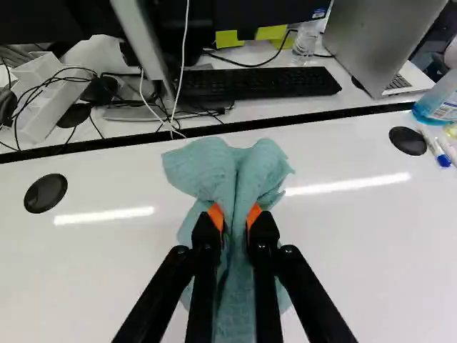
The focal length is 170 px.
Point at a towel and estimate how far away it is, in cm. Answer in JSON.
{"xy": [233, 178], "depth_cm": 14.0}
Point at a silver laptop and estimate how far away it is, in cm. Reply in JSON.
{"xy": [372, 36], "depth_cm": 41.6}
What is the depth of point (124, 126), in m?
0.422
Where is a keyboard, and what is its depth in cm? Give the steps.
Pixel: (210, 85)
Edges: (181, 86), (335, 80)
Size in the image = sqrt((335 - 181)^2 + (86 - 80)^2) = 154 px
True size ≈ 42.1 cm
Depth = focal length * true size / size in the image = 170 * 42.1 / 154 = 46.5 cm
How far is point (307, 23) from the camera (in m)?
0.463
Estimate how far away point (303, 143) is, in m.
0.403
